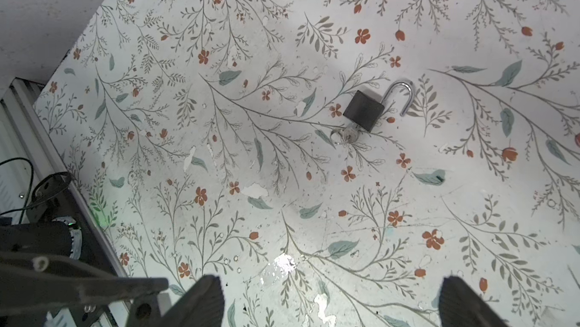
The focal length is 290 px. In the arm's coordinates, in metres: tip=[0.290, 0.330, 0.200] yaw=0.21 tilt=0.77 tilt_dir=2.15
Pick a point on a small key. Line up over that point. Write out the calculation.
Small key: pixel (348, 135)
Where the gripper would land: (394, 236)
Offset right in the image ≈ -0.039 m
Offset up in the image ≈ 0.088 m
Image right, in the arm's axes = (cos(yaw), sin(yaw)) = (cos(0.21), sin(0.21)) = (0.978, 0.208)
Image up, in the arm's axes = (-sin(yaw), cos(yaw)) = (-0.208, 0.978)
Move = offset right × image right + offset up × image up = -0.039 × (0.978, 0.208) + 0.088 × (-0.208, 0.978) = (-0.056, 0.078) m
Goal = tip + move = (0.290, 0.330) + (-0.056, 0.078) = (0.234, 0.408) m
Length of the move = √((-0.056)² + 0.078²) = 0.096 m
Lined up before moving (within 0.02 m)? 0.096 ≥ 0.02, so no
